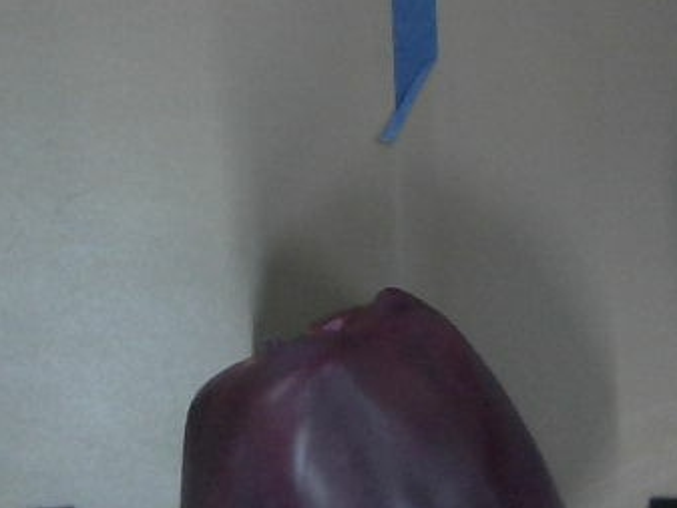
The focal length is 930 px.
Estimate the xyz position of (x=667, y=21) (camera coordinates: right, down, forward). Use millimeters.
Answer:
(74, -52, 208)

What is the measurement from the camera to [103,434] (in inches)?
8.75

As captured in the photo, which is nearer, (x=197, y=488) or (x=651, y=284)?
(x=197, y=488)

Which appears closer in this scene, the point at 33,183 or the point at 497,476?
the point at 497,476

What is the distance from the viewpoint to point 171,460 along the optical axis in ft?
0.73

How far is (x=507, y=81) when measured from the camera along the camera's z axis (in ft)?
0.69

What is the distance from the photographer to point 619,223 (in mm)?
216

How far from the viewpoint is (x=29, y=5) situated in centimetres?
20.2

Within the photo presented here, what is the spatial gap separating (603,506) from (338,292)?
0.08 metres

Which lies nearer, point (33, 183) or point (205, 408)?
point (205, 408)

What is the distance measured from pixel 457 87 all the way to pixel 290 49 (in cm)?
3.9

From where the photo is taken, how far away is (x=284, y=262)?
21.6cm

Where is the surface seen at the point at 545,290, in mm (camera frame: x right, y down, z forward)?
(48, 8, 219)

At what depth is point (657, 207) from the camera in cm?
21.6

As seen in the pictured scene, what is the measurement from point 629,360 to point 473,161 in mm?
60

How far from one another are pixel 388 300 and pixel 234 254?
38 millimetres

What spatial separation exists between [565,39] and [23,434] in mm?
156

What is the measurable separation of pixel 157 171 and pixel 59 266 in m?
0.03

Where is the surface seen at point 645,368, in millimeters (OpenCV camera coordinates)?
(72, 26, 223)

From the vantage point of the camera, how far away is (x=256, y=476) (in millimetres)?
173

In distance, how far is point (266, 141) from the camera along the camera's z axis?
210 mm
